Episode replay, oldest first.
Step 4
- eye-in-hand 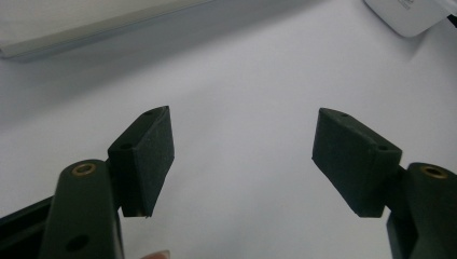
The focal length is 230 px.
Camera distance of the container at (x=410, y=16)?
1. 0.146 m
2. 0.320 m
2.
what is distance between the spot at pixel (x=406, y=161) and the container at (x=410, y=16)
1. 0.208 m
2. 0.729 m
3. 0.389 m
1.
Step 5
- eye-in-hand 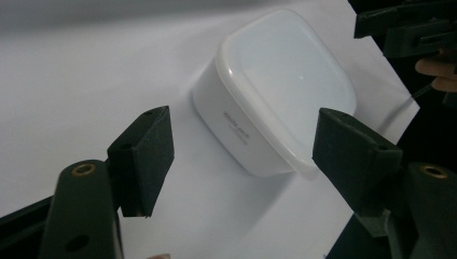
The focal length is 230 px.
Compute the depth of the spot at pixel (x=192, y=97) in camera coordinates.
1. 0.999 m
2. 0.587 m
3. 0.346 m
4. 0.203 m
4.
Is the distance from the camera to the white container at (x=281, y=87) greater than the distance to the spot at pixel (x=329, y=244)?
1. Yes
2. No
2.
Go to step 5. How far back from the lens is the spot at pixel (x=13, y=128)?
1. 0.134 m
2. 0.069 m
1.
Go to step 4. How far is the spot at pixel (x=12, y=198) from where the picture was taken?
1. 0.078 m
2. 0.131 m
2.
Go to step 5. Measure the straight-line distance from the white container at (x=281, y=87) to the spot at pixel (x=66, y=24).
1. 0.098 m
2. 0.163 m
2.
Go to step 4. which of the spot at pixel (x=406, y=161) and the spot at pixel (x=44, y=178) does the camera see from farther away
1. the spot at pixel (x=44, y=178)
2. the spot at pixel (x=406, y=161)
2.
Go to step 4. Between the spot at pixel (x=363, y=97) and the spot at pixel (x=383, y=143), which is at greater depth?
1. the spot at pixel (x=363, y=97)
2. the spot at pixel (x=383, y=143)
1.
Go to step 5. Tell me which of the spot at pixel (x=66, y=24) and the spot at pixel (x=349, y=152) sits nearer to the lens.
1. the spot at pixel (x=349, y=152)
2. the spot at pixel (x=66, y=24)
1.
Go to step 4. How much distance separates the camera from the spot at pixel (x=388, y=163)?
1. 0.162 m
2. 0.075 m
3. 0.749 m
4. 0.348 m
2.
